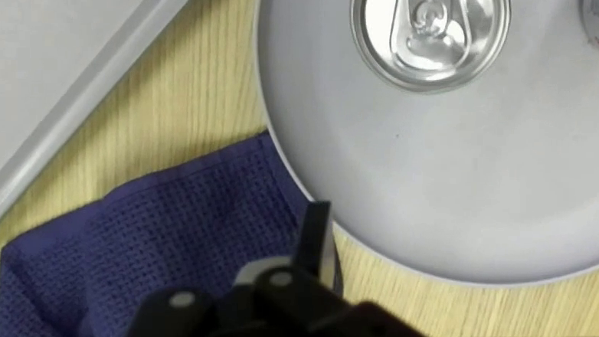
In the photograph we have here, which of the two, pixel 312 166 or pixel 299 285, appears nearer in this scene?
pixel 299 285

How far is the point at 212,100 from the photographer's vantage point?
32.3cm

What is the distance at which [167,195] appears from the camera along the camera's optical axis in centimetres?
31.0

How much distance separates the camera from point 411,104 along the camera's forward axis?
303mm

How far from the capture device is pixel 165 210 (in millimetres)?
309

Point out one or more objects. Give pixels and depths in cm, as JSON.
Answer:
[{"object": "crumpled blue towel", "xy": [158, 240], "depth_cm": 30.4}, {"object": "rectangular gray tray", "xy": [37, 4], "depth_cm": 31.7}, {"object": "round gray plate", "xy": [496, 188], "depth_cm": 31.2}]

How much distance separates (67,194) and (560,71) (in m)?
0.294

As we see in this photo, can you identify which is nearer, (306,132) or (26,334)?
(306,132)

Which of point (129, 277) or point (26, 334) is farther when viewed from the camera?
point (26, 334)

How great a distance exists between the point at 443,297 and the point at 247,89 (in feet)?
0.571

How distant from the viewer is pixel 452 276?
32.1 centimetres

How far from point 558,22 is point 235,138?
0.188 m

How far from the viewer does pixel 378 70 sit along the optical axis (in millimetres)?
197

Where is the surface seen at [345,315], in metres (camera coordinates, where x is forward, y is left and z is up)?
(0.095, -0.008, -0.025)

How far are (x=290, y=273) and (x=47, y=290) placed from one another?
0.301 metres

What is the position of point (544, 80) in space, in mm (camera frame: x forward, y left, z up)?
(286, -132, 47)

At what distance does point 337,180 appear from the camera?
0.319 m

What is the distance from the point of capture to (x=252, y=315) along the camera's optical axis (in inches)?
4.39
